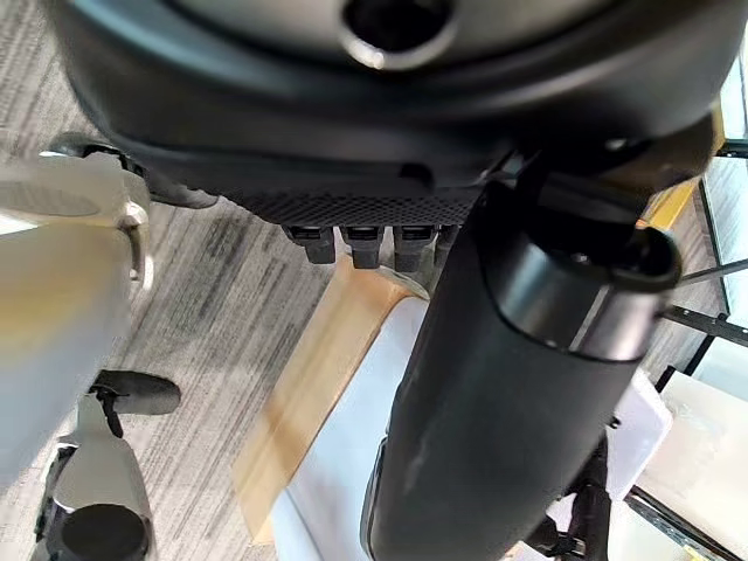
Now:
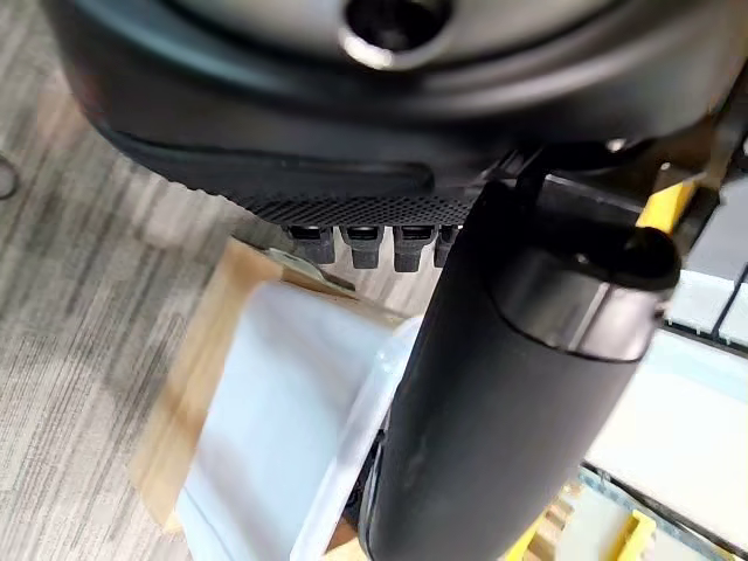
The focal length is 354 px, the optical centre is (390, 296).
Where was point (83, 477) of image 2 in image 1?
[194, 470]
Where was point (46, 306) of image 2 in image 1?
[183, 308]
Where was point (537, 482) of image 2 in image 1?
on the gripper
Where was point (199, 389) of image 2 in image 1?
[300, 404]
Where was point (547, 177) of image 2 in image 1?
on the gripper
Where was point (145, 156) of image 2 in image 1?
on the gripper
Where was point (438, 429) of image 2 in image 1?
on the gripper
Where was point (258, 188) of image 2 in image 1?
on the gripper
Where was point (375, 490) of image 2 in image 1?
on the gripper
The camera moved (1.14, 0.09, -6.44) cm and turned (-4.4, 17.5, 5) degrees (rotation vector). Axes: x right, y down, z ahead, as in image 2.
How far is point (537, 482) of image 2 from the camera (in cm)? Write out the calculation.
Match in image 1: it moves with the camera, so can't triangulate
Depth by eye ≈ 7.0 cm
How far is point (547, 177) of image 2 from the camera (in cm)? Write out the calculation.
Match in image 1: it moves with the camera, so can't triangulate
Depth by eye ≈ 5.3 cm
